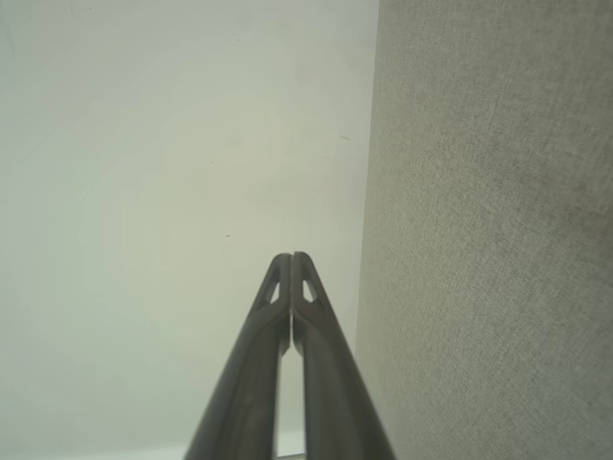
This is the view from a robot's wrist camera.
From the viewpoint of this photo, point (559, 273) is 133mm away.
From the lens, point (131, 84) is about 381mm away.
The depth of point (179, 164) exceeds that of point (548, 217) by 280mm.
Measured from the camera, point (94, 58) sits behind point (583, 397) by 240mm.
